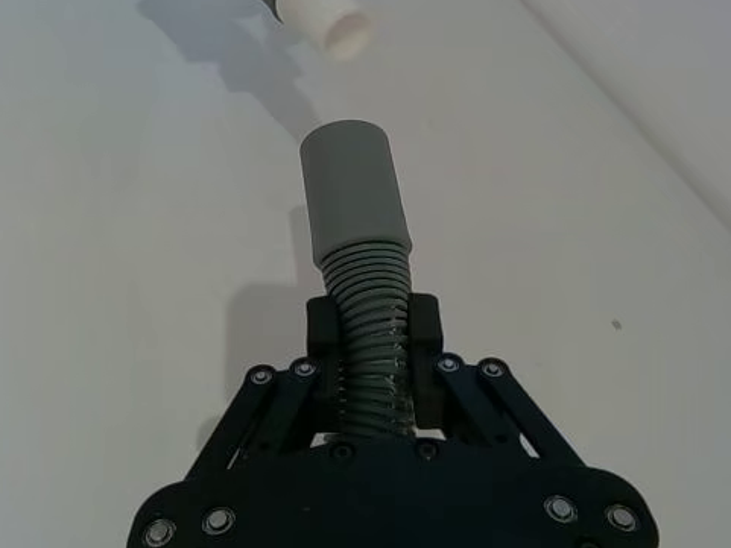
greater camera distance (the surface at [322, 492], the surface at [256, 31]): The surface at [256, 31].
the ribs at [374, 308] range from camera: 16.4 cm.
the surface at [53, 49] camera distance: 31.2 cm.
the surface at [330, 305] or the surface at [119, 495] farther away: The surface at [119, 495].
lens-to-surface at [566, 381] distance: 31.5 cm.
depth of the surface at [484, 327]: 31.8 cm.
